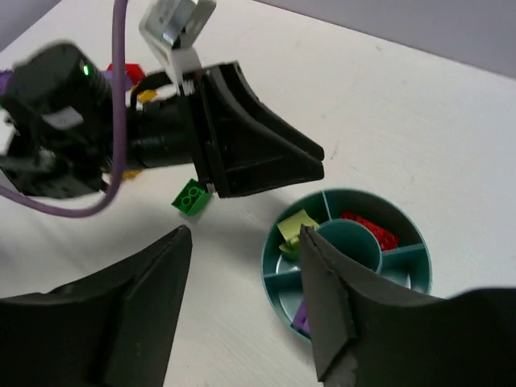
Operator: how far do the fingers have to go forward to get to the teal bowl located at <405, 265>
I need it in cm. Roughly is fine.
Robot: 7 cm
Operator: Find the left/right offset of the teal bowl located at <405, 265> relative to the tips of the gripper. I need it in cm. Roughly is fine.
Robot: Right: 15 cm
